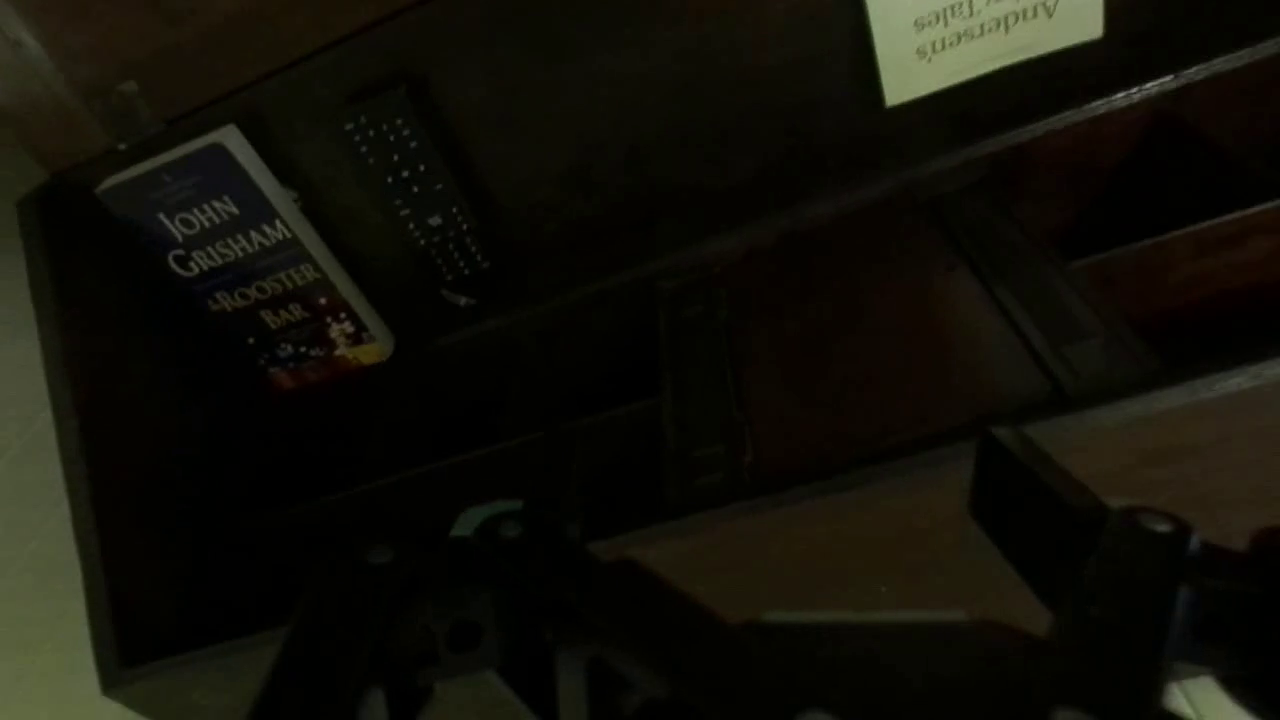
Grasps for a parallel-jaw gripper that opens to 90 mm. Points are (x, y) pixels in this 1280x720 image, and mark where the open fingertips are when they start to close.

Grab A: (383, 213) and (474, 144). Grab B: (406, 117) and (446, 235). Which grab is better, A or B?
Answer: A

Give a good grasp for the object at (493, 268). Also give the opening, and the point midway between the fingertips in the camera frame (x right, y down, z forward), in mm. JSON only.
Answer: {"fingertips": [[377, 208], [492, 175]], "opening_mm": 89, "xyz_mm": [-149, -122, 517]}

